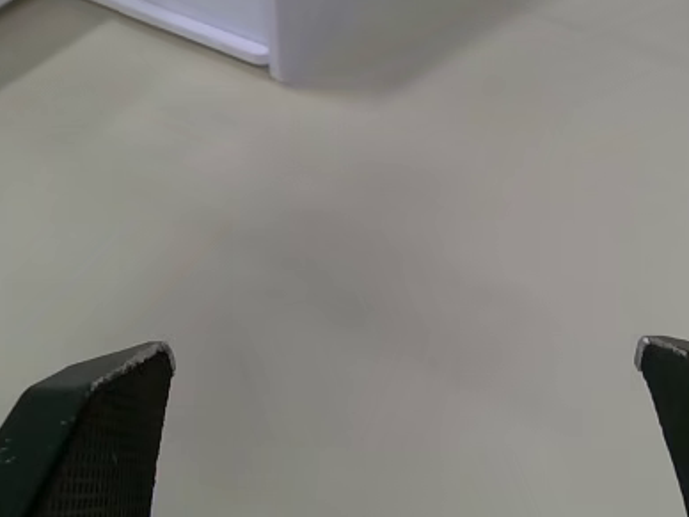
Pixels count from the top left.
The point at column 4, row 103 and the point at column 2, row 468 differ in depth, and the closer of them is the point at column 2, row 468.
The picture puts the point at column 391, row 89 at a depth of 29.8 cm.
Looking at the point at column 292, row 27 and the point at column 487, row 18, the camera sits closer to the point at column 292, row 27.
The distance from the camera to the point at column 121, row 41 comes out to 31.5 cm.
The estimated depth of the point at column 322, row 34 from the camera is 31.0 cm.
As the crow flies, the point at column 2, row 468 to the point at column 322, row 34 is 27.4 cm.
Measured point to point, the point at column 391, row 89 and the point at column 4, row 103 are 15.8 cm apart.
